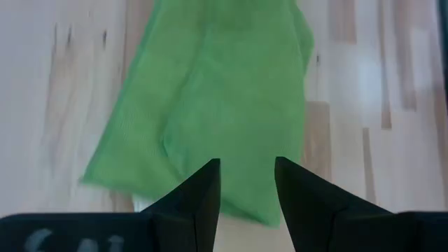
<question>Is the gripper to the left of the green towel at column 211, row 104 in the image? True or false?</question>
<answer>false</answer>
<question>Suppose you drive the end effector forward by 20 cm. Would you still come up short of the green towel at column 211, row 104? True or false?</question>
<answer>false</answer>
